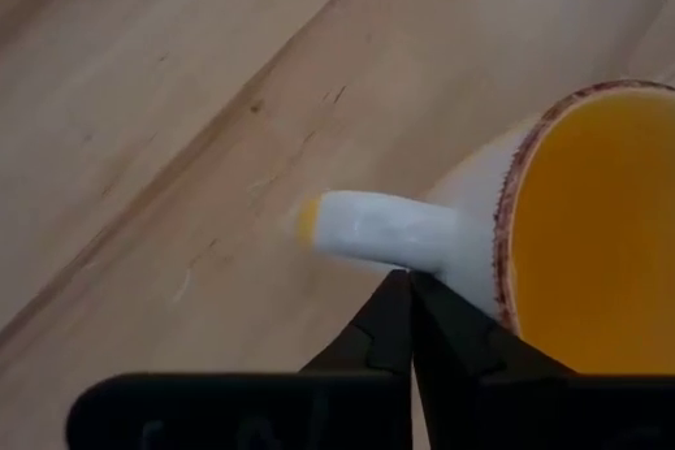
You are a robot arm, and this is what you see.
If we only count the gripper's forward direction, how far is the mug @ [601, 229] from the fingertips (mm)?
18 millimetres
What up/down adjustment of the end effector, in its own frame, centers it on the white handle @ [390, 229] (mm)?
Up 21 millimetres
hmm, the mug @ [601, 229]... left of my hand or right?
Right
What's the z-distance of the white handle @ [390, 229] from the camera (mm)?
96 millimetres
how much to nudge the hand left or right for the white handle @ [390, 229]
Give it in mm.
Left 6 millimetres
